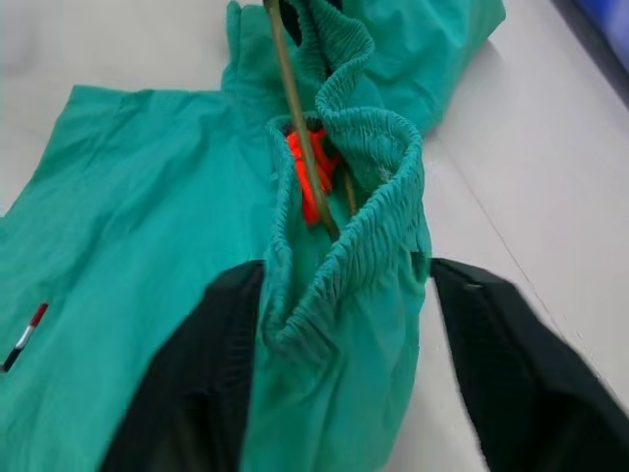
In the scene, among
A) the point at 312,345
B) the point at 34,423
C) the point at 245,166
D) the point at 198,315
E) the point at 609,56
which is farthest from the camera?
the point at 609,56

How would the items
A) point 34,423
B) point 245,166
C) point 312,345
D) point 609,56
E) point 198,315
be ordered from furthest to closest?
point 609,56, point 245,166, point 34,423, point 312,345, point 198,315

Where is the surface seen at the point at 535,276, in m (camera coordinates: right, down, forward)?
(0.157, 0.029, 0.269)

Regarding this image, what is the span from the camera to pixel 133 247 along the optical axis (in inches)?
7.87

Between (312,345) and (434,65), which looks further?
(434,65)

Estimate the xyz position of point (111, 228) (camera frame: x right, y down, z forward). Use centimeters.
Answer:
(-10.4, -0.4, 20.0)

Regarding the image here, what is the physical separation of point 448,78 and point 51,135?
25.6 centimetres

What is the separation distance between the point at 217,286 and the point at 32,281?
0.477 ft

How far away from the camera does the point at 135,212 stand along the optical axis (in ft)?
0.677

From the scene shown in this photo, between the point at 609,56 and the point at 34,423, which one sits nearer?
the point at 34,423

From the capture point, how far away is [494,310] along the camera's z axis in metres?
0.072

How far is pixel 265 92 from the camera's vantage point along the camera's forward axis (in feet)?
0.816

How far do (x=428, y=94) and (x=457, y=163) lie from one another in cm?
5.4

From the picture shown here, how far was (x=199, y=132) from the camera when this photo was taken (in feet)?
0.757

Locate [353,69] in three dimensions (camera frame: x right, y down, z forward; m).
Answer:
(0.019, -0.074, 0.172)

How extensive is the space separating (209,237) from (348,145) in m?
0.099

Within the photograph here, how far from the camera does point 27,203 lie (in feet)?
0.643

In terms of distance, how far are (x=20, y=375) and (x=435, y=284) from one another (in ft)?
0.575

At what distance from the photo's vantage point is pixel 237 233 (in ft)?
0.694

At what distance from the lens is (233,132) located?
0.238 m

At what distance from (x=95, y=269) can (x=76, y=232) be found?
0.022 meters

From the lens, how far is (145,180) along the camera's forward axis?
211mm
